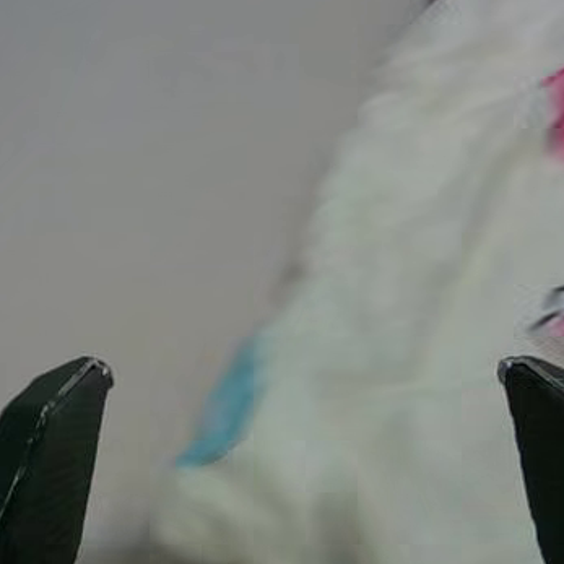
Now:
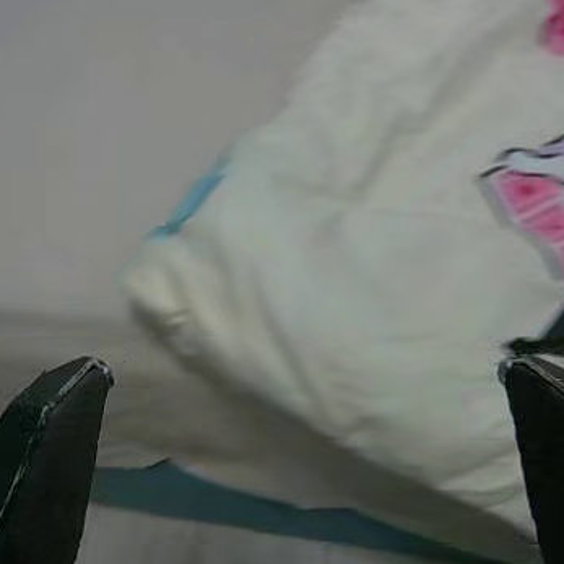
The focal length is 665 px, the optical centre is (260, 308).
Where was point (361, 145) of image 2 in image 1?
[397, 310]
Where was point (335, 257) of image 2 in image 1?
[403, 466]
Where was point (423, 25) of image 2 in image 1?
[428, 150]
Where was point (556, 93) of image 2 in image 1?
out of view
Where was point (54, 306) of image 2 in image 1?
hidden
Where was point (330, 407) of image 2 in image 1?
out of view
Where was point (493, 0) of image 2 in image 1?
[492, 110]
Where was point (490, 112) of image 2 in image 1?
[523, 245]
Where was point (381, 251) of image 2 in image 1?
[450, 445]
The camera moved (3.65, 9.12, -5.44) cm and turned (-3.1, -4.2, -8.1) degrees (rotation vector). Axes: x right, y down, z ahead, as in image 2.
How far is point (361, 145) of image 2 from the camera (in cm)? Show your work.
In image 1: (397, 310)
Lens distortion: small
Without the rotation = (397, 310) rotated by (3.1, 4.2, 8.1) degrees = (449, 297)
Parallax in y = 297 − 145 = 152 px
Pixels from centre = 297 − 308 = -11 px
Depth = (focal length × move down − pixels from centre × move ahead) ÷ parallax = (665 × 9.12 − (-11) × (-5.44)) ÷ 152 = (6064.8 − 59.84) ÷ 152 = 6004.96 ÷ 152 = 39.5 cm
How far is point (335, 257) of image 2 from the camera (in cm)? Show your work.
In image 1: (403, 466)
Lens distortion: small
Without the rotation = (403, 466) rotated by (3.1, 4.2, 8.1) degrees = (431, 453)
Parallax in y = 453 − 257 = 196 px
Pixels from centre = 453 − 308 = 145 px
Depth = (focal length × move down − pixels from centre × move ahead) ÷ parallax = (665 × 9.12 − 145 × (-5.44)) ÷ 196 = (6064.8 − (-788.8)) ÷ 196 = 6853.6 ÷ 196 = 35.0 cm
